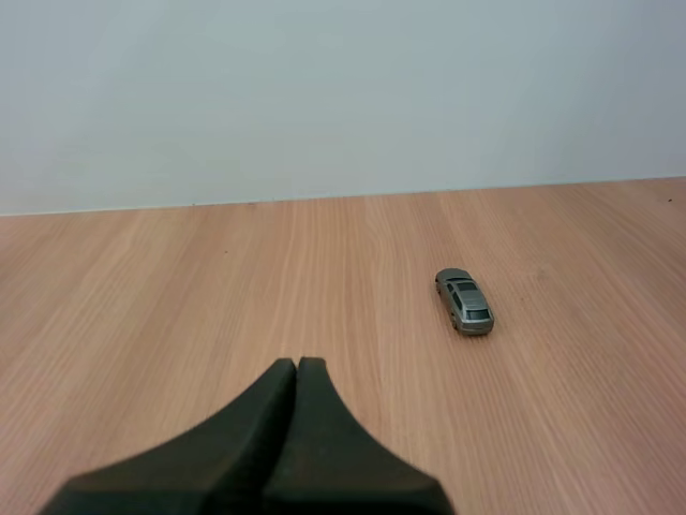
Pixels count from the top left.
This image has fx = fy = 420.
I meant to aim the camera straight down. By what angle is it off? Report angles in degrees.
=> approximately 55°
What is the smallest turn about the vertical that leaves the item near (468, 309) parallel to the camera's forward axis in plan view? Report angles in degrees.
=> approximately 7°
